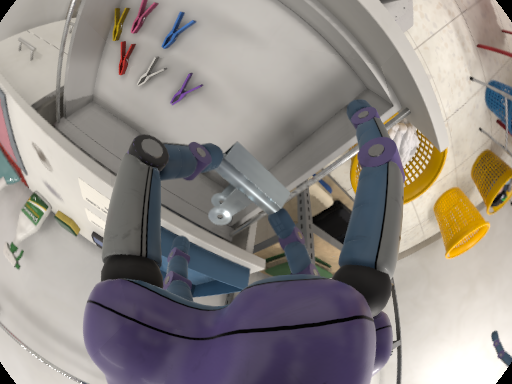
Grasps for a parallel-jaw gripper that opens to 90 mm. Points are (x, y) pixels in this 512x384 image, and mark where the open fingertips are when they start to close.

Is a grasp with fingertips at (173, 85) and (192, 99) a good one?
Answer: Yes

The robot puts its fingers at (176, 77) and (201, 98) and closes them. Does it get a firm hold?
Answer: Yes

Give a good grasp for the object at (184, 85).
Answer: [[177, 83], [191, 99]]

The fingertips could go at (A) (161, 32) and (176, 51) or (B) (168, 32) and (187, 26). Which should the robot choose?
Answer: A

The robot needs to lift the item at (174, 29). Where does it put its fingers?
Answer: [[170, 23], [184, 39]]

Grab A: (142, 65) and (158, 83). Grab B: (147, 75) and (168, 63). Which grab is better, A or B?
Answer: A

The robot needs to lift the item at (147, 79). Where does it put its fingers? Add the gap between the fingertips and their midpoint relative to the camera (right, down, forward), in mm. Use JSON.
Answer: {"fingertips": [[145, 66], [156, 81]], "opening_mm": 42, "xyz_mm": [-210, -237, 275]}

